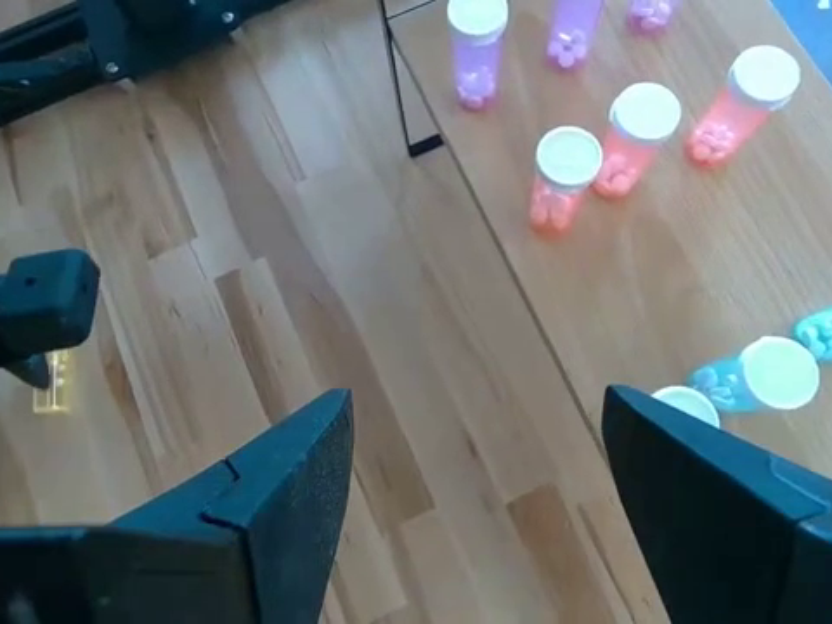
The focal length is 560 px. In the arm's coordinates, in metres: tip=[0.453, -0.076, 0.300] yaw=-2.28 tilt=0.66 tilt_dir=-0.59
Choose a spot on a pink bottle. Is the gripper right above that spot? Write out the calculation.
Pink bottle: pixel (763, 77)
Going straight down, the gripper lands at: (487, 461)
Offset right in the image ≈ 0.118 m
Offset up in the image ≈ 0.148 m
Image right, in the arm's axes = (cos(yaw), sin(yaw)) = (cos(-2.28), sin(-2.28)) = (-0.651, -0.759)
Image up, in the arm's axes = (-sin(yaw), cos(yaw)) = (0.759, -0.651)
Move = offset right × image right + offset up × image up = 0.118 × (-0.651, -0.759) + 0.148 × (0.759, -0.651) = (0.036, -0.186) m
New position = tip + move = (0.453, -0.076) + (0.036, -0.186) = (0.489, -0.262) m
Distance to move = √(0.036² + (-0.186)²) = 0.189 m
Lined up (within 0.02 m)? 0.189 ≥ 0.02, so no
